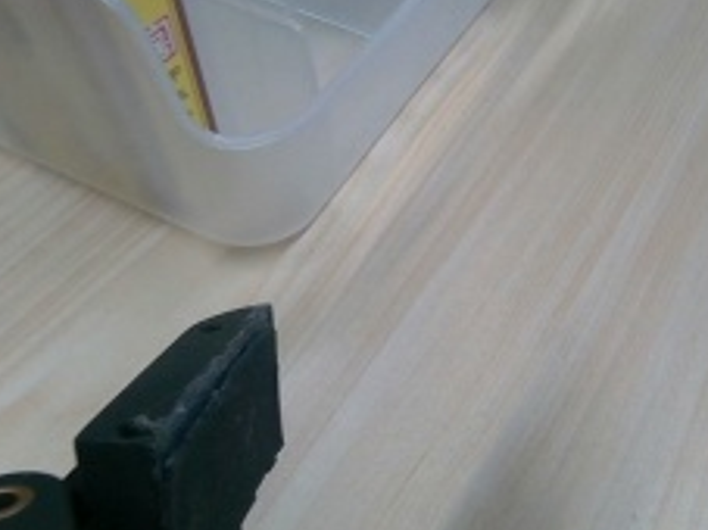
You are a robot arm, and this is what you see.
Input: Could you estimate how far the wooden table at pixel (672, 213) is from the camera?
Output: Somewhere near 210 millimeters.
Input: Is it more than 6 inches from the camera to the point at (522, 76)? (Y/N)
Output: Y
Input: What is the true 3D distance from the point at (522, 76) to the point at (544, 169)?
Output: Looks like 48 millimeters.
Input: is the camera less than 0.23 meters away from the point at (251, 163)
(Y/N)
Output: Y
